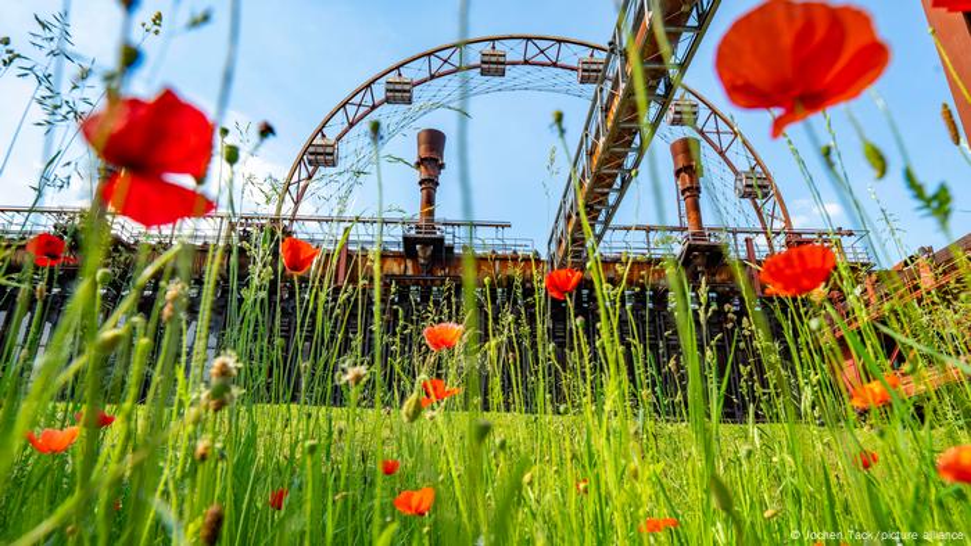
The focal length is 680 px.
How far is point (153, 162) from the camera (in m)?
0.369
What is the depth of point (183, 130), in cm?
36.8
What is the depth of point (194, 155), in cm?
36.8
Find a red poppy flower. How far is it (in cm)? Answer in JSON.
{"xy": [153, 157], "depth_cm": 36.8}
